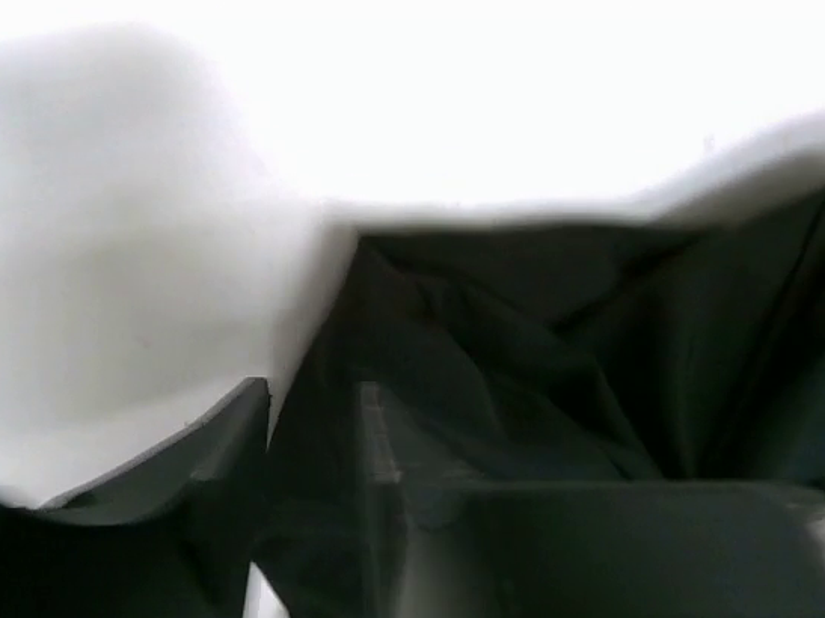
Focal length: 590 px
the black fabric at (564, 351) side relative to gripper (left/right): right
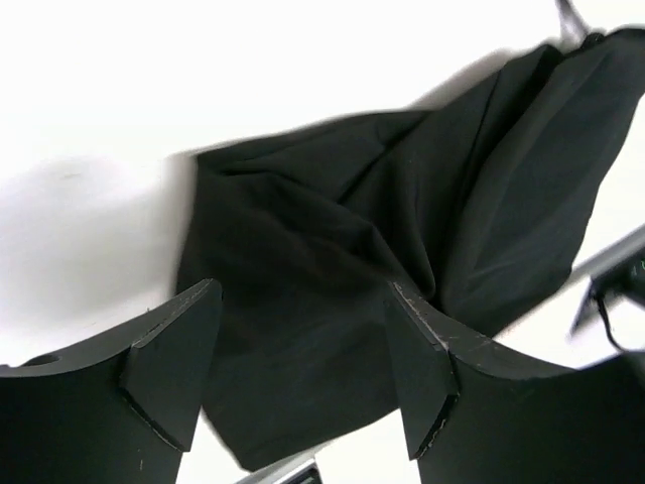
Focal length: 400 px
the black fabric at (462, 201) side relative to gripper (left/right): right
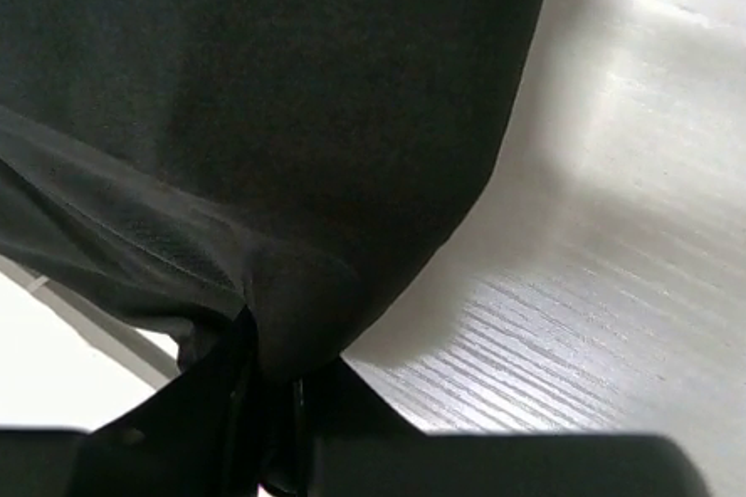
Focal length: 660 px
the black fabric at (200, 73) side relative to gripper (left/right): left
